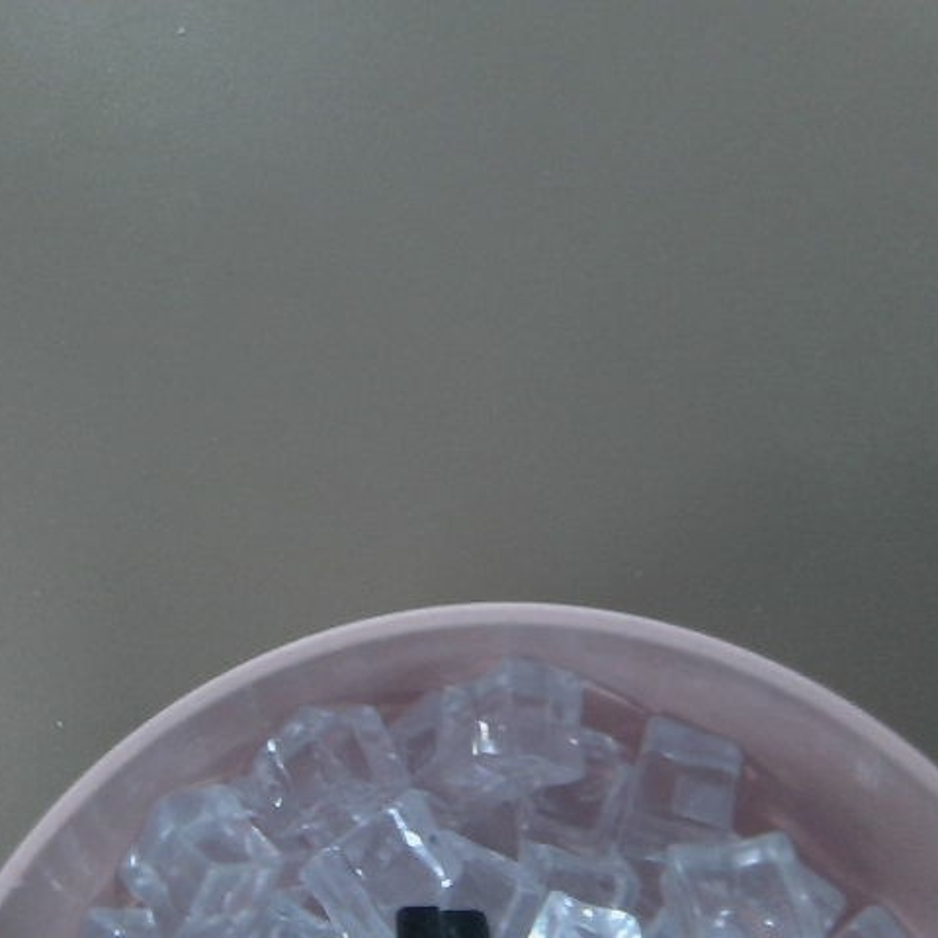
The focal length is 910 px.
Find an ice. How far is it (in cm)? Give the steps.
Pixel: (743, 888)
Opposite edges: (663, 885), (806, 885)
Apparent span = 806 - 663 = 143 px
Actual span ~ 3.0 cm
Depth = focal length * actual span / apparent span = 910 * 3.0 / 143 = 19.1 cm
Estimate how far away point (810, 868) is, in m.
0.194
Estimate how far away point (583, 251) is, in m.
0.262
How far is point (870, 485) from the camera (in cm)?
24.8
